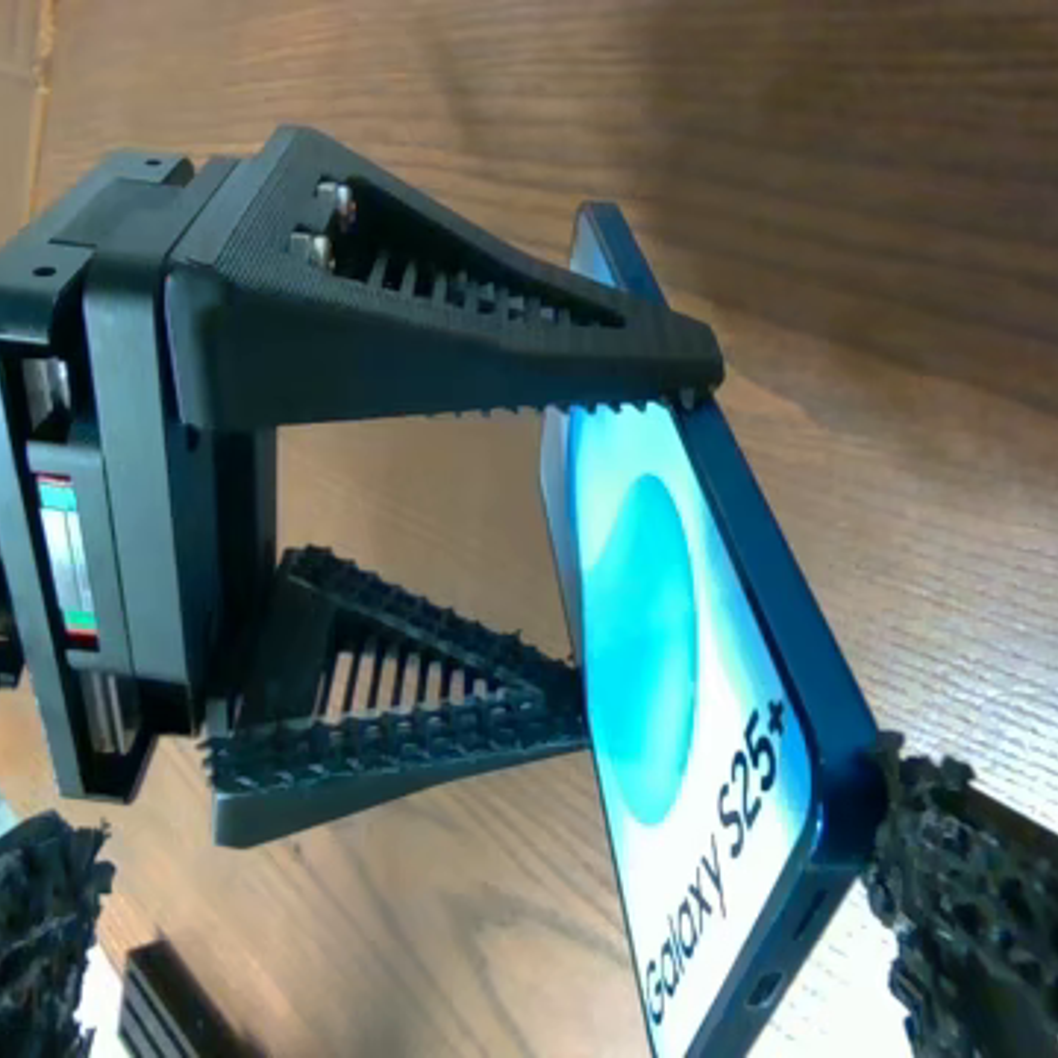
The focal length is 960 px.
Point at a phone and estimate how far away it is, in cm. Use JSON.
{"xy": [724, 700], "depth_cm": 12.0}
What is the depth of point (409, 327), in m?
0.120
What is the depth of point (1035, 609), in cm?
22.3
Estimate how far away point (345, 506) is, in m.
0.432
